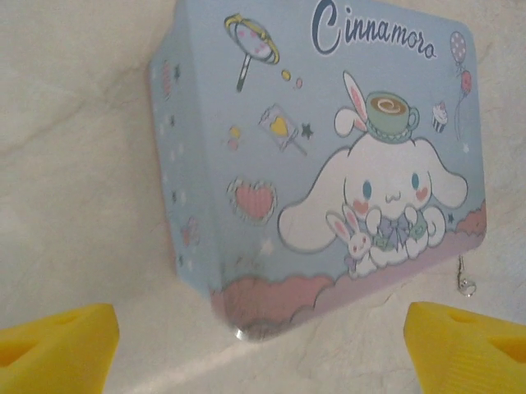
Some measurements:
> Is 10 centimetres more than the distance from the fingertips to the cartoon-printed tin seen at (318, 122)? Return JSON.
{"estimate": true}
